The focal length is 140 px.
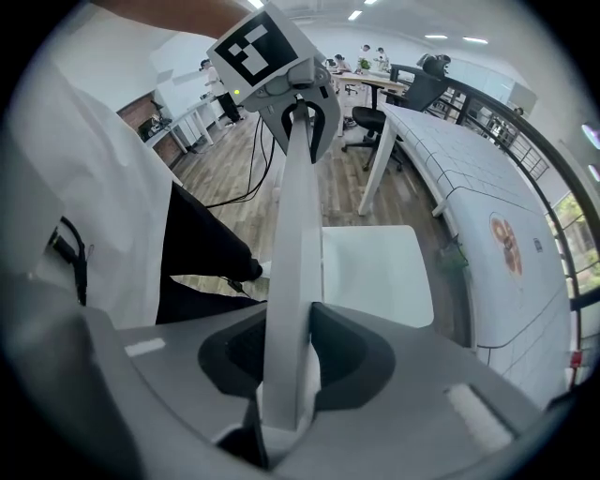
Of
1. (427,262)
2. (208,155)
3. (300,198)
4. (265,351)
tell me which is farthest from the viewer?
(208,155)

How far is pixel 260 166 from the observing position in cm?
154.3

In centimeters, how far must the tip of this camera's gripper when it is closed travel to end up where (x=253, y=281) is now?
91.3

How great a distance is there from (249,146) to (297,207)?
2.313 meters

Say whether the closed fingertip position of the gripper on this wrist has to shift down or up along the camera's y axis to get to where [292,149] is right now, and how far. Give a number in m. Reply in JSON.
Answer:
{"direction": "up", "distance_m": 0.140}

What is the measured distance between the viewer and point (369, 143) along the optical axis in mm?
1397

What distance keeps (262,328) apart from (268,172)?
1.616m

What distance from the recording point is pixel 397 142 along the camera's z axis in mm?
1481

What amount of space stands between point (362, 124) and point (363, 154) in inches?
18.62

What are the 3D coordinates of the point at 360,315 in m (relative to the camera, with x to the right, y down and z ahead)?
(0.039, 0.051, 0.080)

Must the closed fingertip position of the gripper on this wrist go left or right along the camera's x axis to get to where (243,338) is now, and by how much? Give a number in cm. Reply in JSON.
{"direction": "left", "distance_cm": 2.4}

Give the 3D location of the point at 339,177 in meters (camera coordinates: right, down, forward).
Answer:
(0.389, -0.574, 1.304)

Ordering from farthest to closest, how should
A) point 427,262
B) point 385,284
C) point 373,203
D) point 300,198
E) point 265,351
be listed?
point 373,203 > point 427,262 > point 385,284 > point 300,198 > point 265,351

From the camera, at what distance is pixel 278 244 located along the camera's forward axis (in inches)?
3.91

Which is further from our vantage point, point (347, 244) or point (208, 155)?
point (208, 155)

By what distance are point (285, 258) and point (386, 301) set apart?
47.0 cm

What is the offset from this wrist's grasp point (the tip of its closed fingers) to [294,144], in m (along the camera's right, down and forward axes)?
(0.001, -0.148, 0.026)

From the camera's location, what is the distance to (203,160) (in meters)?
1.880

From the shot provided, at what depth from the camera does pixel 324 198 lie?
120.0 centimetres

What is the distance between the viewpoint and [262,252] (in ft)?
3.345

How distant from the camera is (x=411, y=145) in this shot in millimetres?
326

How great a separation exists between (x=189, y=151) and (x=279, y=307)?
3.652m

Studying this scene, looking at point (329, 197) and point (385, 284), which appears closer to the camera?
point (385, 284)

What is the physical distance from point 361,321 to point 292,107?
0.235m

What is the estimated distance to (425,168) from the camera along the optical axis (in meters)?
0.293

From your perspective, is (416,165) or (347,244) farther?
(416,165)

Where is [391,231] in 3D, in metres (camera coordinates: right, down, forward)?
(0.361, -0.020, 0.504)
